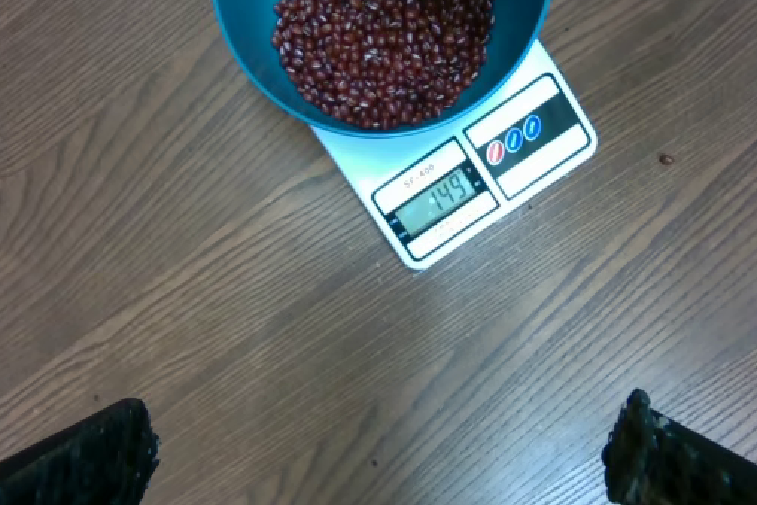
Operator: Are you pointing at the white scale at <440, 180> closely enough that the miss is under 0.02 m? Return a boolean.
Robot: false
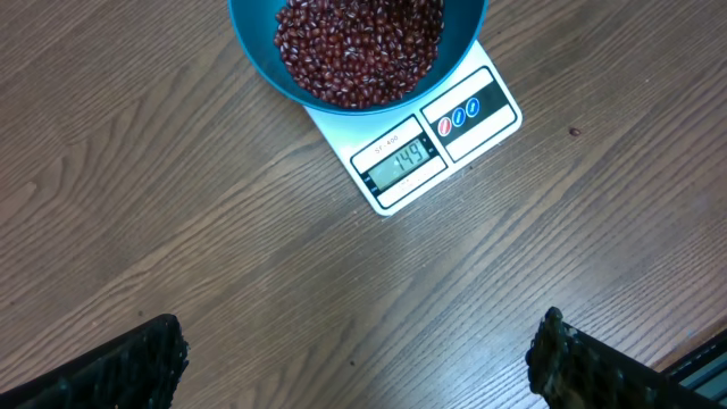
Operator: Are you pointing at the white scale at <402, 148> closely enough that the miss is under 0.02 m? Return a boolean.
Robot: false
